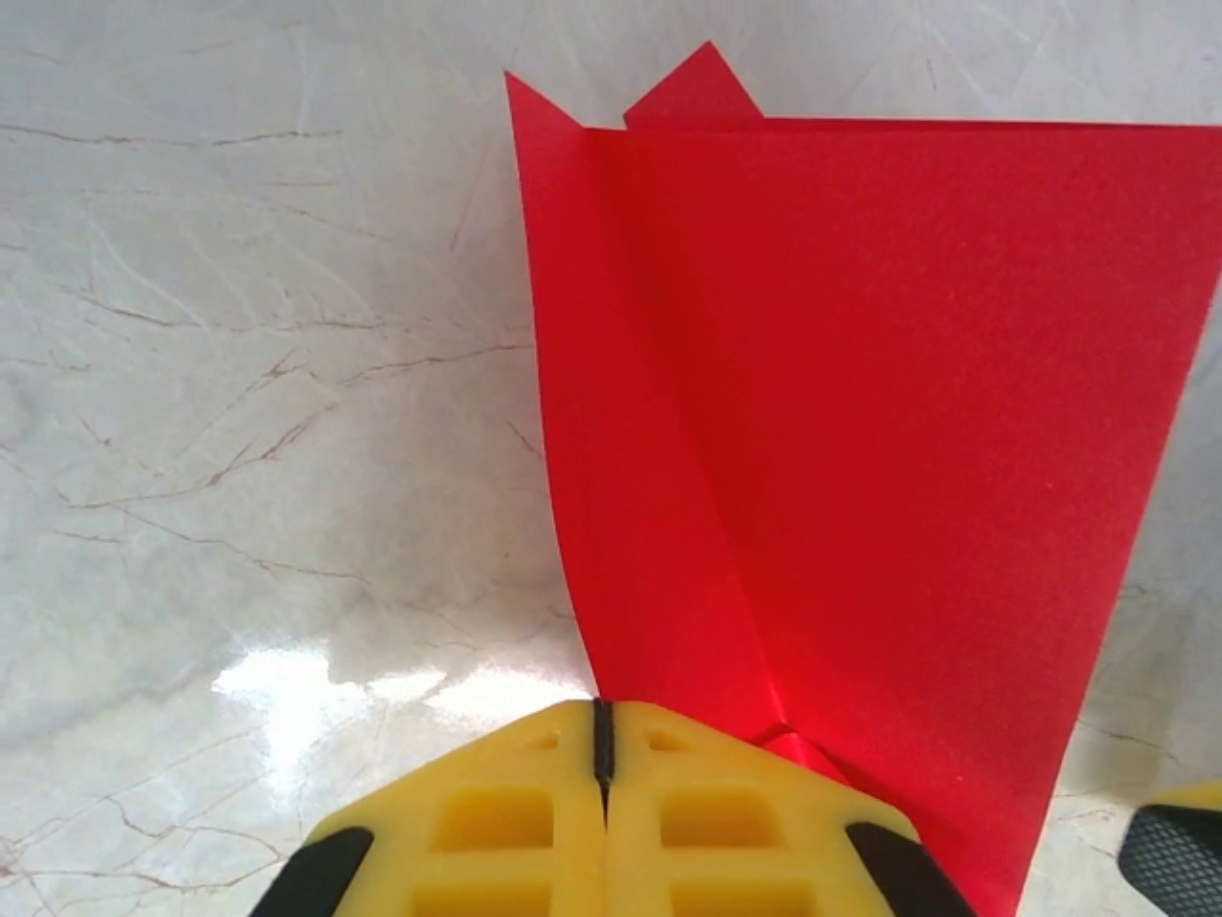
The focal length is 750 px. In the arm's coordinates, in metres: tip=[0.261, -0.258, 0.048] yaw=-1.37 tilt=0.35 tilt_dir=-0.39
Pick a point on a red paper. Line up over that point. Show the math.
Red paper: pixel (863, 363)
Going straight down, the gripper lands at: (566, 645)
Error right in the image ~ 0.035 m
Error up in the image ~ 0.046 m
Image right, in the arm's axes = (cos(yaw), sin(yaw)) = (cos(-1.37), sin(-1.37)) = (0.199, -0.980)
Image up, in the arm's axes = (-sin(yaw), cos(yaw)) = (0.980, 0.199)
Move = error right * image right + error up * image up = 0.035 * (0.199, -0.980) + 0.046 * (0.980, 0.199) = (0.052, -0.025) m
Goal = tip + move = (0.261, -0.258) + (0.052, -0.025) = (0.313, -0.283) m
Distance to move = sqrt(0.052**2 + (-0.025)**2) = 0.058 m
Lined up before moving (within 0.02 m)? 0.058 >= 0.02, so no
